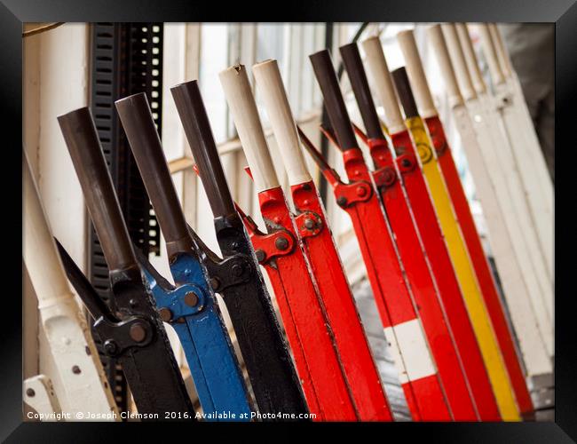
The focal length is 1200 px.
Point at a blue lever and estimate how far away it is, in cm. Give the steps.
Pixel: (201, 337)
Opposite edges: (171, 263), (235, 419)
Size in the image = √((235 − 171)² + (419 − 263)²) = 169 px
Real size ≈ 23.8 cm
Distance from the camera = focal length × real size / size in the image = 1200 × 23.8 / 169 = 169.0 cm
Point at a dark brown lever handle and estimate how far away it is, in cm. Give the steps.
Pixel: (154, 170)
Opposite edges: (130, 96), (181, 250)
Size in the image = √((181 − 130)² + (250 − 96)²) = 162 px
Real size ≈ 22.5 cm
Distance from the camera = focal length × real size / size in the image = 1200 × 22.5 / 162 = 166.7 cm
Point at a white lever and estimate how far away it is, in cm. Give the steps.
Pixel: (61, 313)
Opposite edges: (22, 157), (93, 411)
Size in the image = √((93 − 22)² + (411 − 157)²) = 264 px
Real size ≈ 35.7 cm
Distance from the camera = focal length × real size / size in the image = 1200 × 35.7 / 264 = 162.3 cm
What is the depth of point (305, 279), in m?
1.885
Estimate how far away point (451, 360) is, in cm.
235.9
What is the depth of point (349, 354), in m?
2.019
